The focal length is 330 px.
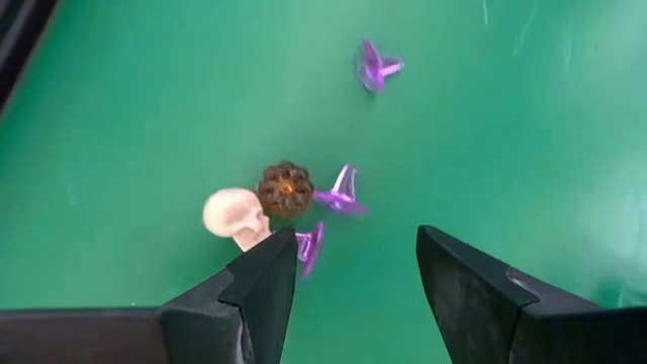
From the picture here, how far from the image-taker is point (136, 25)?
0.14 m

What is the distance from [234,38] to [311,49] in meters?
0.03

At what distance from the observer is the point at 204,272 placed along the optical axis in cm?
13.0

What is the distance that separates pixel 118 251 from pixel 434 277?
0.381ft

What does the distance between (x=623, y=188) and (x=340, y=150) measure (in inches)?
5.70

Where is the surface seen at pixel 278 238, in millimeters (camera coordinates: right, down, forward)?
(-14, 16, 95)

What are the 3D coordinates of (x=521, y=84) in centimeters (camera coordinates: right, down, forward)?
(9.6, -4.9, 15.9)

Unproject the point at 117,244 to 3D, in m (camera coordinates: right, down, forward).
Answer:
(-0.081, 0.023, 0.126)

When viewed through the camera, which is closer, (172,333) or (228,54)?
(172,333)

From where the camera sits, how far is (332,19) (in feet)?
0.49

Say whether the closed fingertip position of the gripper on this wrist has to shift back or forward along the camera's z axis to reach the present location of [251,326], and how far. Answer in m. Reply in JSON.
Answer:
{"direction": "back", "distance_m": 0.046}

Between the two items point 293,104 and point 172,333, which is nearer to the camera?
point 172,333

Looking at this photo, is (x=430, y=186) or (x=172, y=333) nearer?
(x=172, y=333)

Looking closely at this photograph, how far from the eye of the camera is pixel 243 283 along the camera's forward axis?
6.8 centimetres

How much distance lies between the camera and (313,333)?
0.440 feet

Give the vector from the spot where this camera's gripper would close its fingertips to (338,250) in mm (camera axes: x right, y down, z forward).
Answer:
(-5, 9, 30)

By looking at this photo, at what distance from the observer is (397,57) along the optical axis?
152 mm

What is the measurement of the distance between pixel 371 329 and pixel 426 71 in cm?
11.8

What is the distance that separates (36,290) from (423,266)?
0.456 feet

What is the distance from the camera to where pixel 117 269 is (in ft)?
0.41

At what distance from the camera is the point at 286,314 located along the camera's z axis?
9.0 cm

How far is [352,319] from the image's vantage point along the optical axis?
137mm

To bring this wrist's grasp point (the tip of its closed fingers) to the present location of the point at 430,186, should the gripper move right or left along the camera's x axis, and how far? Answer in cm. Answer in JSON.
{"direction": "right", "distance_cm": 3.7}

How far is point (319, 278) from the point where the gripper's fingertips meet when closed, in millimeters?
37

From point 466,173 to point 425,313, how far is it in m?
0.07
